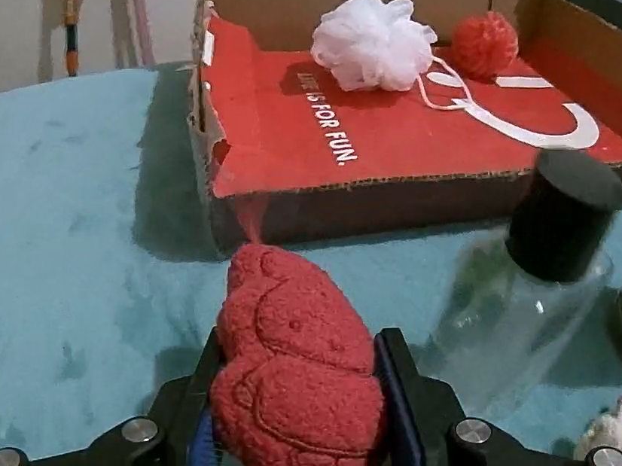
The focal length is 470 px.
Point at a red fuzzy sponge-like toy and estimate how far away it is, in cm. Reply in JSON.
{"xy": [297, 397], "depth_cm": 8.6}
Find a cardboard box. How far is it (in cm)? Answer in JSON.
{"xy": [297, 156], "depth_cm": 27.2}
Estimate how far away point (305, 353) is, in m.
0.096
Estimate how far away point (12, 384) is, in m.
0.158
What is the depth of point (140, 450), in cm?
6.9
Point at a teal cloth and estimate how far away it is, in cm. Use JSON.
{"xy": [62, 281], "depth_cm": 20.2}
